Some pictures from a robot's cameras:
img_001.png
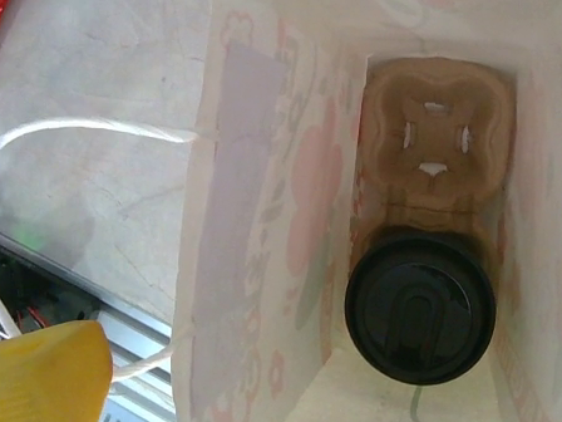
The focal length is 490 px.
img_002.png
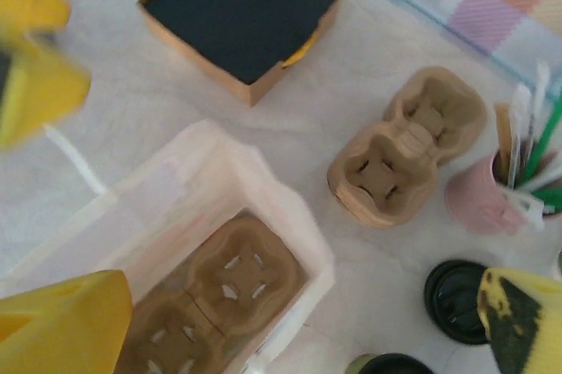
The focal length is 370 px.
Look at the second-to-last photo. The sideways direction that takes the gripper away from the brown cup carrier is left.
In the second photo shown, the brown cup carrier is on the right.
